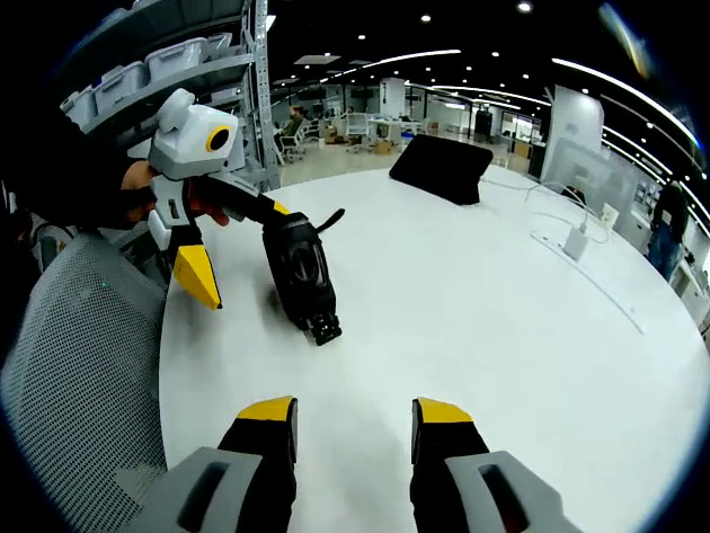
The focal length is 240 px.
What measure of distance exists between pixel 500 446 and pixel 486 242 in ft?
0.88

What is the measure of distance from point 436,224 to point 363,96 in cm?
638.3

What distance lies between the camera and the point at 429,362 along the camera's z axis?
17.3 centimetres

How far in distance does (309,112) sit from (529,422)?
20.182 feet

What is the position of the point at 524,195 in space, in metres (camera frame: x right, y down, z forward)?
(0.451, -0.198, 0.501)

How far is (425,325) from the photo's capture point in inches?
8.00

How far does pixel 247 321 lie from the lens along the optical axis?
0.21m

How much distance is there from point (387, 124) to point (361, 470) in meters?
4.66

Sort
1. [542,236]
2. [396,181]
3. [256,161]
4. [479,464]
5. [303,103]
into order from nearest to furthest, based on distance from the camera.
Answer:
[479,464] < [542,236] < [396,181] < [256,161] < [303,103]

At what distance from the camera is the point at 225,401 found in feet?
0.48

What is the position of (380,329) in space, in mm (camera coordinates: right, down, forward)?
(22, 55, 202)

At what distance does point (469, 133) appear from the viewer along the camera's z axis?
4.45 meters

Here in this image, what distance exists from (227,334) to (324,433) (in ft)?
0.43

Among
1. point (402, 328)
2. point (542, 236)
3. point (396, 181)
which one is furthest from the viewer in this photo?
point (396, 181)

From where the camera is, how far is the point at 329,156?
145.76 inches

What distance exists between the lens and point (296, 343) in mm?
193

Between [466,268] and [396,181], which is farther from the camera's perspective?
[396,181]

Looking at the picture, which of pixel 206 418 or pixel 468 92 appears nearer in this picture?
pixel 206 418

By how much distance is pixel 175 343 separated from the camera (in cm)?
19.0

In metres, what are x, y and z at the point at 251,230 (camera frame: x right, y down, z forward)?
(-0.168, -0.061, 0.362)

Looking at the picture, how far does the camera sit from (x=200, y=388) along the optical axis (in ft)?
0.50

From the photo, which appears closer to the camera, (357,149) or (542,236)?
(542,236)

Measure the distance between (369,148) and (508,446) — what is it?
458.6cm
